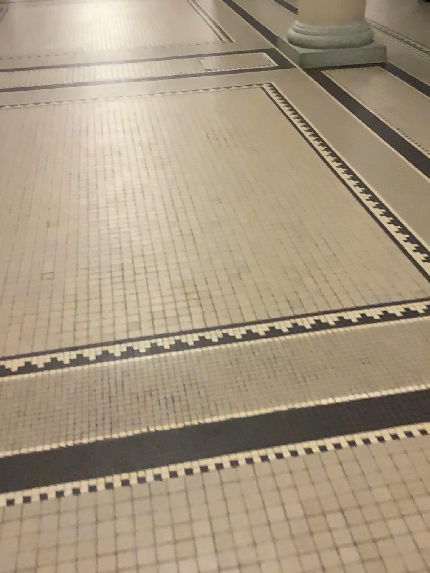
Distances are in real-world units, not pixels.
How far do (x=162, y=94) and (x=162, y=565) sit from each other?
354 centimetres

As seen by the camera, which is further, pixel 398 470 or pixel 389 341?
pixel 389 341

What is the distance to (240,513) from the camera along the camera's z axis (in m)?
1.48

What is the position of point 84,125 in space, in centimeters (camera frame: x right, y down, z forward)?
(-83, -102, 383)

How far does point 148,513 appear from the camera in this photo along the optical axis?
1.49 m

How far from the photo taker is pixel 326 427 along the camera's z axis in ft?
5.52

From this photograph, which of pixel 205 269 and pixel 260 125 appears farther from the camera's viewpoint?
pixel 260 125

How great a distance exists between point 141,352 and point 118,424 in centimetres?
32

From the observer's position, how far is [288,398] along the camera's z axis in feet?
5.87

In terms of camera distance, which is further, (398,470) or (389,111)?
(389,111)

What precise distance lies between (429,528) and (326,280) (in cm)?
103

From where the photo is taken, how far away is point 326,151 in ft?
10.9

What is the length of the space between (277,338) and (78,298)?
0.75 metres

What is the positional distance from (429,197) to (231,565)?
2.02 meters

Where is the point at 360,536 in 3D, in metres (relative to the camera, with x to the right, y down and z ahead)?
(0.33, 0.57, 1.42)

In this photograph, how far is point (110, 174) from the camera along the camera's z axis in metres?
3.17

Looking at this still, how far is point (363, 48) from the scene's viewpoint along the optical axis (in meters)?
4.81

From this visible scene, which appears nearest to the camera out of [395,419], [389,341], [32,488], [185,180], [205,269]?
[32,488]

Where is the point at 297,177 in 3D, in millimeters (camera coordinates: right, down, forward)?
(417, -552, 3048)

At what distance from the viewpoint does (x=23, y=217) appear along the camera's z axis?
9.21 feet

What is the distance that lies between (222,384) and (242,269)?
2.06 feet

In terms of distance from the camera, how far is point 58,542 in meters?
1.44

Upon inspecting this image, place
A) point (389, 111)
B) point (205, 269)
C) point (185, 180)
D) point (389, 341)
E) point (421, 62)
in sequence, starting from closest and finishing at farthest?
1. point (389, 341)
2. point (205, 269)
3. point (185, 180)
4. point (389, 111)
5. point (421, 62)
